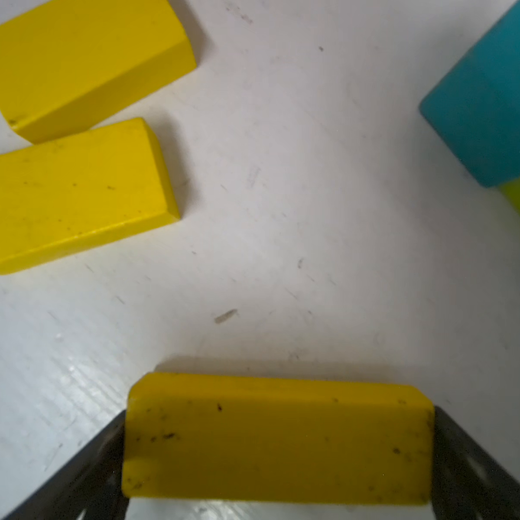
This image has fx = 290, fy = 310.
Input: Camera distance of the yellow bar at x=277, y=445? Give it in centimetres.
Output: It's roughly 8 cm from the lens.
